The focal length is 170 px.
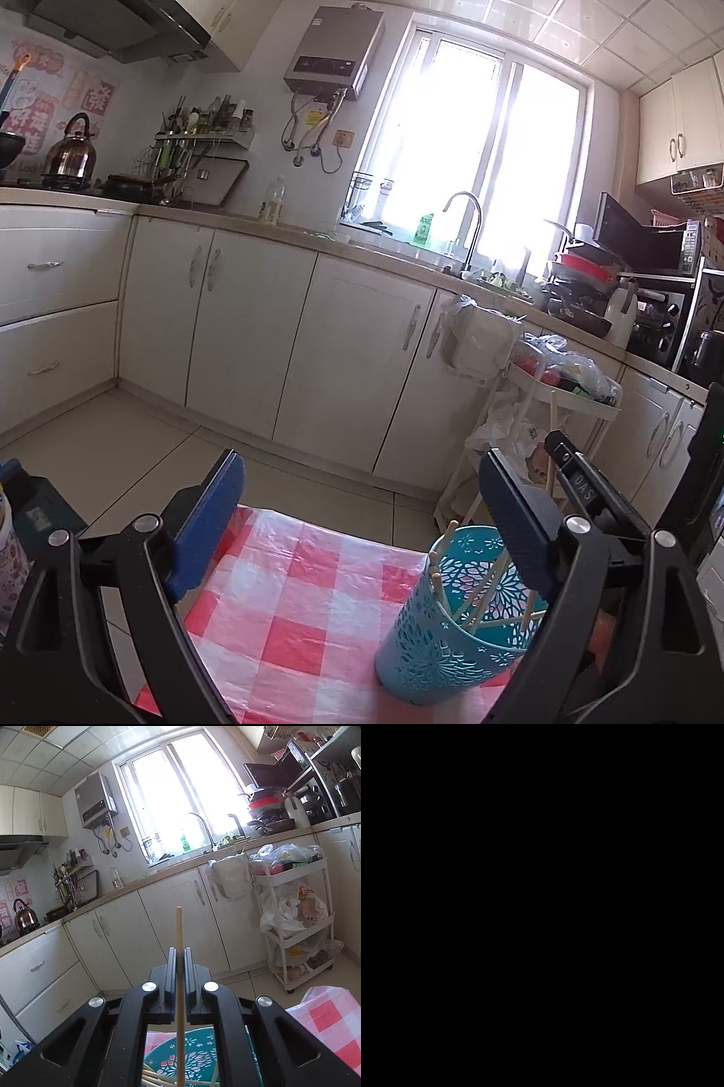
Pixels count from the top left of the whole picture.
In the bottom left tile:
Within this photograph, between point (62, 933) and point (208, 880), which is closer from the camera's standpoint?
point (208, 880)

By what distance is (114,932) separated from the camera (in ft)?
3.523

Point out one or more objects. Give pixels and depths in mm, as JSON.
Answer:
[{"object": "chopstick", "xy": [179, 948], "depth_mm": 121}]

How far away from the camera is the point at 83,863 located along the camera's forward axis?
146.0 cm

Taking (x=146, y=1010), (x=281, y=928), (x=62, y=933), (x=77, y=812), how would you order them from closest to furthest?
(x=146, y=1010) < (x=281, y=928) < (x=62, y=933) < (x=77, y=812)

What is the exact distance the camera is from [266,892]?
733mm

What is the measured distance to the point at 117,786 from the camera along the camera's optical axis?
1.349 metres

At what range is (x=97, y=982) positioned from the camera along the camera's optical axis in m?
1.240

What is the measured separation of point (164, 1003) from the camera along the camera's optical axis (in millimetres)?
72

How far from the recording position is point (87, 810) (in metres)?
1.274

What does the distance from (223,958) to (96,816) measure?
1565 mm

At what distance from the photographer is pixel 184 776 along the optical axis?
1.318 meters

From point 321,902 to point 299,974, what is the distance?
375 mm

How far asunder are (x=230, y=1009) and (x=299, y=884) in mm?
685

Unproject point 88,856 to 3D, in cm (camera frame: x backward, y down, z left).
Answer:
(-151.8, -52.3, 94.4)

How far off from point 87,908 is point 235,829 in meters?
1.285

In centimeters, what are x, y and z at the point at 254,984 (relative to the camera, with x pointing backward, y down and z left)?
(-88.2, 46.2, -44.2)

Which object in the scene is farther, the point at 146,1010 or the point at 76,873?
the point at 76,873
